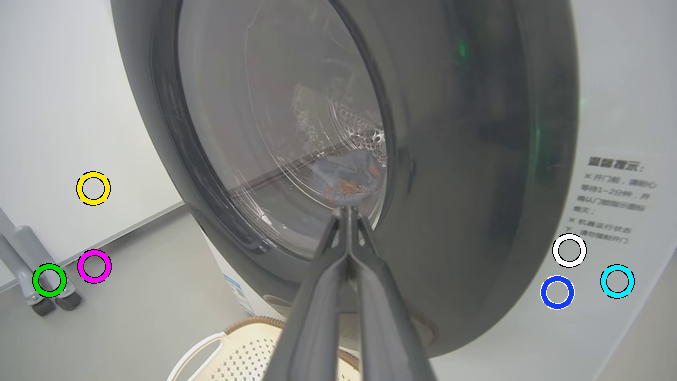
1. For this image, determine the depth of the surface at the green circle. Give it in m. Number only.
0.780
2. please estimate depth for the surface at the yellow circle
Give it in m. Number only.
0.871
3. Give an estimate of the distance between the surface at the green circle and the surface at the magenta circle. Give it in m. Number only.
0.204
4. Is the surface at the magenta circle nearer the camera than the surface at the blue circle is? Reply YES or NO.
NO
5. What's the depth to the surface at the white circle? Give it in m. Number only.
0.171
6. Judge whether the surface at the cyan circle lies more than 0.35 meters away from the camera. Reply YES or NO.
NO
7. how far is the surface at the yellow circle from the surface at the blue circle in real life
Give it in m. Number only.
1.233
